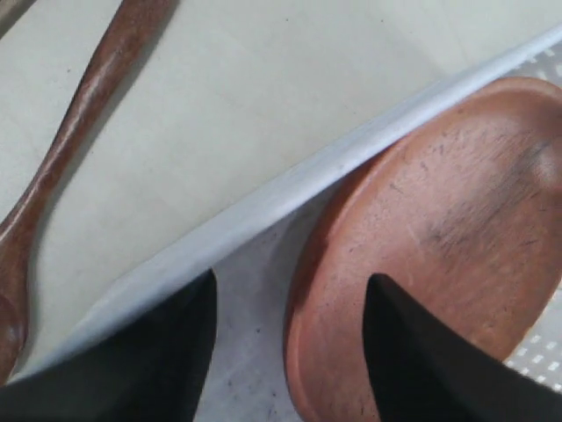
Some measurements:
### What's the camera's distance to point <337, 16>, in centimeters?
about 19.3 cm

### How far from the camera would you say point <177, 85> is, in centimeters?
about 17.1 cm

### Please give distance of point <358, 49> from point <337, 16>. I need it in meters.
about 0.017 m

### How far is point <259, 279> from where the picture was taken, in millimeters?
about 181 mm

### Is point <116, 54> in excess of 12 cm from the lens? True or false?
true

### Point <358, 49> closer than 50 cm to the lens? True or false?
true

